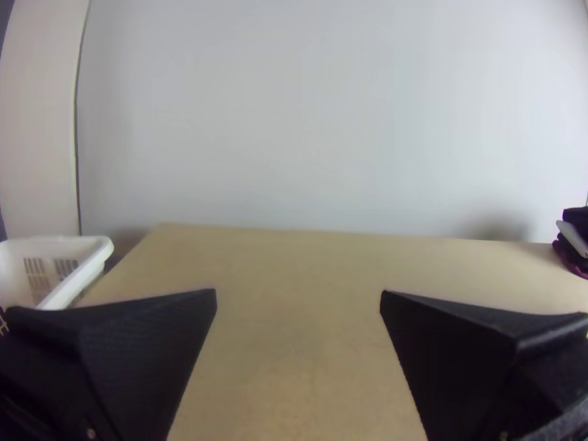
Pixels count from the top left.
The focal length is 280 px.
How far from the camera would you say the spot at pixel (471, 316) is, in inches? Roughly 2.3 inches.
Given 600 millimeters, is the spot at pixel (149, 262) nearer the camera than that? Yep.
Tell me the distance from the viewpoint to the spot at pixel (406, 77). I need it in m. Roughly 0.571 meters.
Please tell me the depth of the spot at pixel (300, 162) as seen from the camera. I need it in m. Roughly 0.639 meters.
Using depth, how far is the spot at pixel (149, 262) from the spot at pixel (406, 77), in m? Roughly 0.660 meters.
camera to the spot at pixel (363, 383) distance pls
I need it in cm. Roughly 21.8 centimeters.
